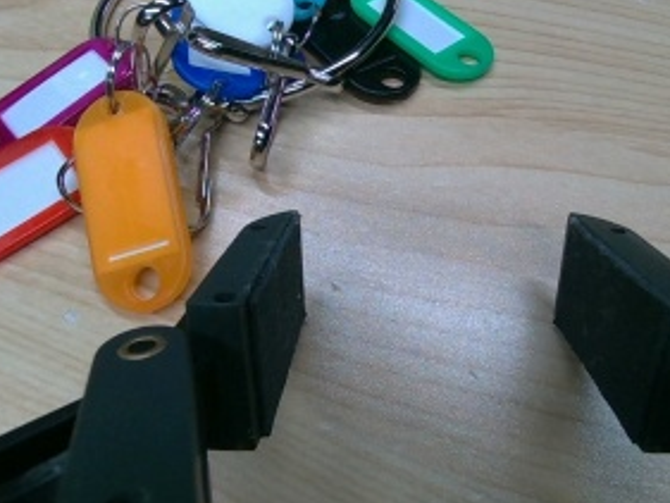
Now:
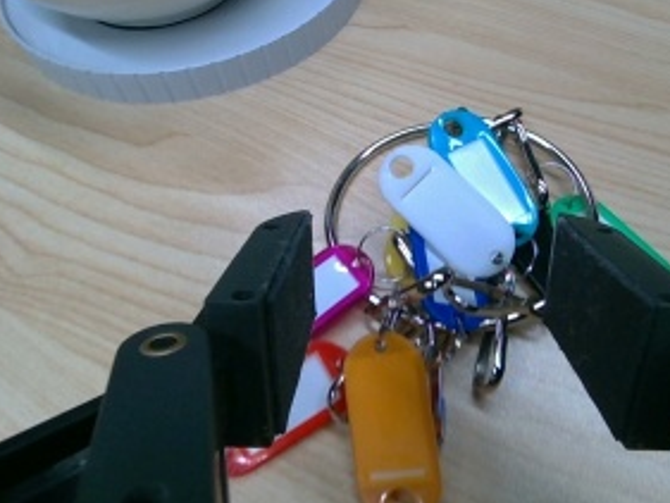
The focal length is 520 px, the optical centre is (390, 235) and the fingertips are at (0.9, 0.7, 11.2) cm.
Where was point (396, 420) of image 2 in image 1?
[133, 187]
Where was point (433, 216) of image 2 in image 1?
out of view
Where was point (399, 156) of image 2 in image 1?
out of view
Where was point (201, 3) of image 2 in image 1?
out of view
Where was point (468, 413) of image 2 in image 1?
[244, 195]
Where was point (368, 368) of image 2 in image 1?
[100, 134]
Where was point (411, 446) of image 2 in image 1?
[152, 217]
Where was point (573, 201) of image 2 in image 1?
out of view
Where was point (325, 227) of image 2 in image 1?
[90, 29]
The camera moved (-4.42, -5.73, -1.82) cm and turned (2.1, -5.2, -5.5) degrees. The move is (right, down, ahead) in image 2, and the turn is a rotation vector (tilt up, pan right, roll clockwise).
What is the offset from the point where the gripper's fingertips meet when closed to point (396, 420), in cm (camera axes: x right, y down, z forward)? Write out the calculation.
Same point in image 1: (133, 187)
Lens distortion: small
With the camera's turn undone = (133, 187) rotated by (-2.1, 5.2, 5.5) degrees = (195, 186)
Disparity in y = 186 - 420 = -234 px
Pixels from centre = 186 - 235 = -49 px
Depth = (focal length * move down - pixels from centre * move ahead) / disparity = (520 * (-5.73) - (-49) * (-1.82)) / (-234) = (-2979.6 - 89.18) / (-234) = -3068.78 / (-234) = 13.1 cm
Right of the camera = (x - centre x) * depth / focal length = (396 - 390) * 13.1 / 520 = 0.2 cm
Down from the camera = (y - centre y) * depth / focal length = (420 - 235) * 13.1 / 520 = 4.7 cm
From the fingertips = (right, down, depth) - fingertips = (0.2, 4.7, 13.1) - (0.9, 0.7, 11.2) = (-0.7, 4.0, 1.9) cm
Would the fingertips close on that exact spot? no
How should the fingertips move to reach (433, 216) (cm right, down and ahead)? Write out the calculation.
Same point in image 1: out of view, so can't triangulate
Estimated depth ~ 15.3 cm
Right of the camera = (x - centre x) * depth / focal length = (433 - 390) * 15.3 / 520 = 1.3 cm
Down from the camera = (y - centre y) * depth / focal length = (216 - 235) * 15.3 / 520 = -0.6 cm
From the fingertips = (right, down, depth) - fingertips = (1.3, -0.6, 15.3) - (0.9, 0.7, 11.2) = (0.4, -1.3, 4.1) cm
Would the fingertips close on that exact spot? no
